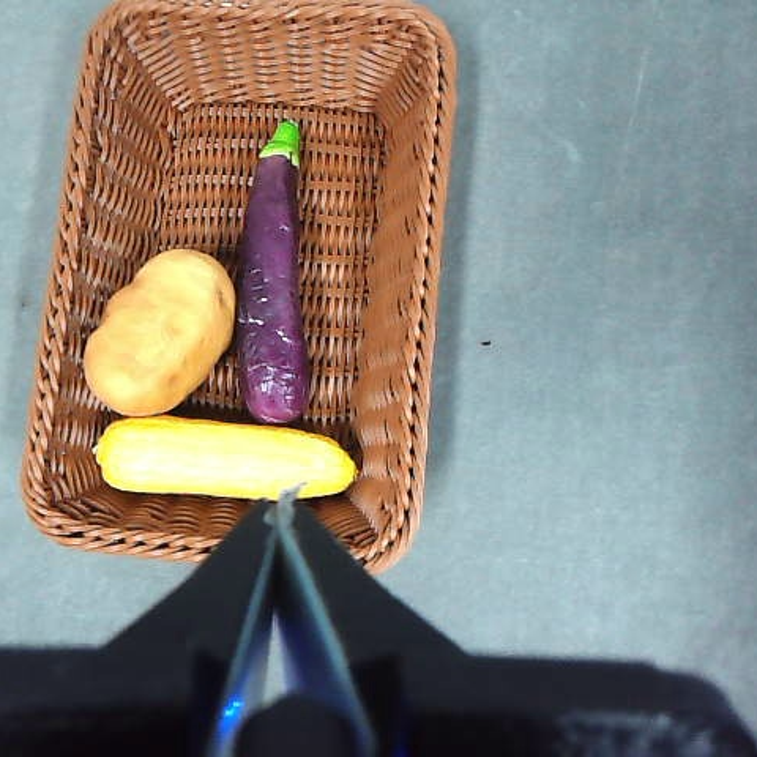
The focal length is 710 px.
To put the potato at the image centre by sliding the object itself, should it move left or right? -> right
Is a leftward sweep from the image centre the one that risks meeting the potato? -> yes
Which half of the picture (right or left) would you mask so that the part of the basket @ (x=188, y=82) disappears? -> left
